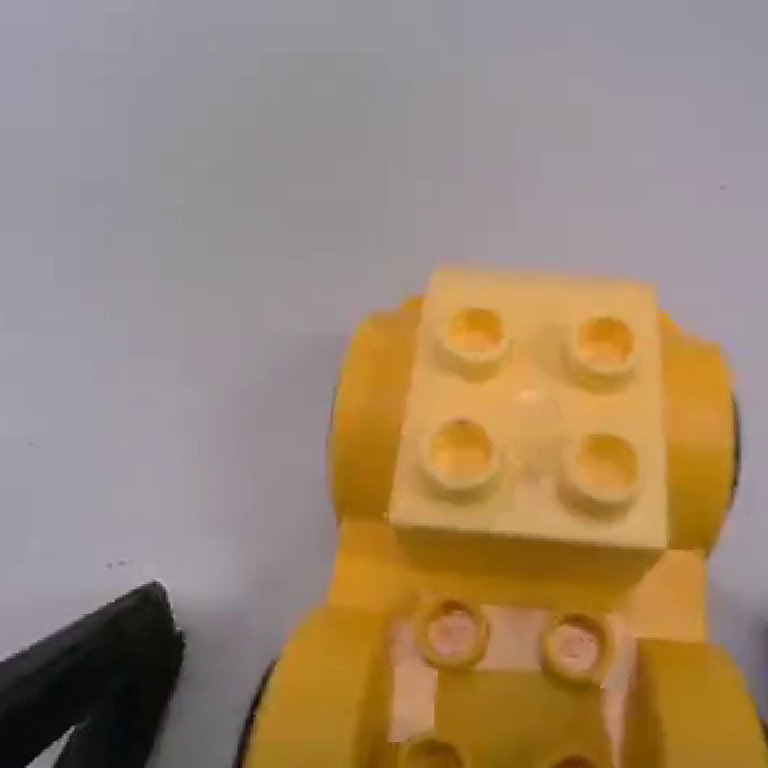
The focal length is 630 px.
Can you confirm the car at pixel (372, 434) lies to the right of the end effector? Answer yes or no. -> no
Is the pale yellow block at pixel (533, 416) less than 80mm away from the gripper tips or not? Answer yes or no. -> yes
